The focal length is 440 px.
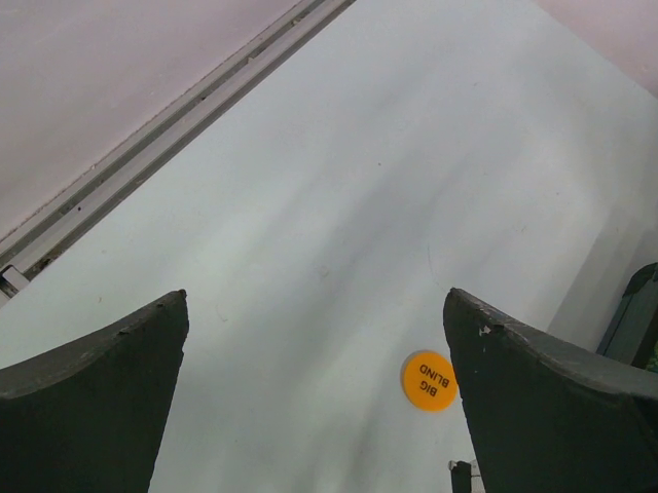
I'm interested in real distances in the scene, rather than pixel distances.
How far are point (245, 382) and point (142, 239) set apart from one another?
14.5cm

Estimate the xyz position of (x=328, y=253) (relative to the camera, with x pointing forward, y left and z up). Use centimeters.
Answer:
(39.5, 0.1, -0.6)

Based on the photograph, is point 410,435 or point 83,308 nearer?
point 83,308

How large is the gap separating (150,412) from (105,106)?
0.339m

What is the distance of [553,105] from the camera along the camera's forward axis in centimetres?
51.0

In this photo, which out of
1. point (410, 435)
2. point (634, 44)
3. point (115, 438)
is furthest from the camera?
point (634, 44)

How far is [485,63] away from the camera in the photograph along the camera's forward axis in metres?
0.507

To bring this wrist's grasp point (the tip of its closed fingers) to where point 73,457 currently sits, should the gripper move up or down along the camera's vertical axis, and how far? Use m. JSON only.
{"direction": "down", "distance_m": 0.020}

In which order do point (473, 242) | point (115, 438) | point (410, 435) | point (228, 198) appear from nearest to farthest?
point (115, 438), point (410, 435), point (228, 198), point (473, 242)

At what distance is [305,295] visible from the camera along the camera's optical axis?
379 mm

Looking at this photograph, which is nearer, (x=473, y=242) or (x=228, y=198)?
(x=228, y=198)

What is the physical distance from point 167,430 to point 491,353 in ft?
0.950

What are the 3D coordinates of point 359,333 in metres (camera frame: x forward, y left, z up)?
(0.379, -0.026, -0.074)

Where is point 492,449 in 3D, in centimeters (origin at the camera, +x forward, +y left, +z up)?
(11.0, -4.1, -5.0)

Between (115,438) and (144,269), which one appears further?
(144,269)

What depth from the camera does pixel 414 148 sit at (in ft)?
1.476

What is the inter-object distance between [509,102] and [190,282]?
0.393 metres

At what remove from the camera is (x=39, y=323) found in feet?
1.073

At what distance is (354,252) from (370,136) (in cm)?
12.4

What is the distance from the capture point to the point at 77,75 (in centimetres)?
32.6

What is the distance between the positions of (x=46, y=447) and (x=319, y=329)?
1.003 feet

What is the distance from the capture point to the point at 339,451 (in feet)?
1.137

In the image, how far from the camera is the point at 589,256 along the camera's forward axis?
0.457 metres

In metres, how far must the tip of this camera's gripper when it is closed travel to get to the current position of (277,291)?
0.230

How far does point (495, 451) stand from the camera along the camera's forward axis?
10.8 centimetres

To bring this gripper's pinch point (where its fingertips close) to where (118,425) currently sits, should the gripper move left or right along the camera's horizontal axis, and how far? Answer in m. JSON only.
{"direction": "left", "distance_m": 0.042}

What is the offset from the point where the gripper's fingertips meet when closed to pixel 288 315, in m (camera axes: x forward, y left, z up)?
(0.221, 0.029, -0.039)
